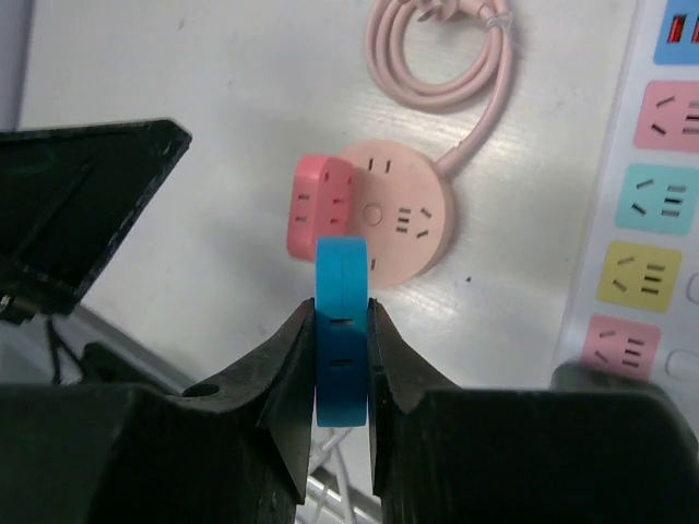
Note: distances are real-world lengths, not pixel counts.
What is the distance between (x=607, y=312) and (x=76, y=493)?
0.261m

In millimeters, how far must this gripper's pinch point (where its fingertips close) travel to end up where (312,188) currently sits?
112

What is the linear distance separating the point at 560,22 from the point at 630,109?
77 mm

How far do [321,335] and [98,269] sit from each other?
10.1 cm

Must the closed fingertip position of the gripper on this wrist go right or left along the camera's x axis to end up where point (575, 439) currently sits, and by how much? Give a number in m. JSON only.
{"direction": "right", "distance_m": 0.021}

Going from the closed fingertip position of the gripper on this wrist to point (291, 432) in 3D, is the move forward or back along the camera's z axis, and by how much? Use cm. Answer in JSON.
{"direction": "back", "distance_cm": 9.6}

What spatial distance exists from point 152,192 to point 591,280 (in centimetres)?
22.7

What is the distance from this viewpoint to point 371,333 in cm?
11.3

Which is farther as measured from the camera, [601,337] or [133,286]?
[133,286]

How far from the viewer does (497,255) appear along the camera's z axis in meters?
0.287

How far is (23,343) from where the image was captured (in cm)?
52.6

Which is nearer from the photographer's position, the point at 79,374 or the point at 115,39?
the point at 115,39

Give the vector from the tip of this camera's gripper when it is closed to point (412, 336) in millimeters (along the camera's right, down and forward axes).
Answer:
(45, 38, 167)

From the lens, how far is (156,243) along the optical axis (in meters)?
0.418

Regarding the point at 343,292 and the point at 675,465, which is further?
the point at 343,292

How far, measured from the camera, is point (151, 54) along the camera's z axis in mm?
399

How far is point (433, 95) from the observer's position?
291mm

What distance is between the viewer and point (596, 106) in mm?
255

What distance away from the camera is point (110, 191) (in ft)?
0.540

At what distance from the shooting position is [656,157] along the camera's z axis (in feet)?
0.722

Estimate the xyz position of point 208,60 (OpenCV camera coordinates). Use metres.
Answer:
(-0.131, -0.174, 0.372)

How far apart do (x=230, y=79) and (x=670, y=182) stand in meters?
0.327

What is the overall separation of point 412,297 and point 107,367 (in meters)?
0.344

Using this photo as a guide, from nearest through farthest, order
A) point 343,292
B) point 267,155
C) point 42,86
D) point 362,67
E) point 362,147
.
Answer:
1. point 343,292
2. point 362,147
3. point 362,67
4. point 267,155
5. point 42,86

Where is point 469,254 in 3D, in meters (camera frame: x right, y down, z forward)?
(0.076, -0.003, 0.294)

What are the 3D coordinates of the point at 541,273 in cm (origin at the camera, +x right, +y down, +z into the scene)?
(11.8, 0.9, 27.6)

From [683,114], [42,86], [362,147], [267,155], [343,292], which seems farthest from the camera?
[42,86]
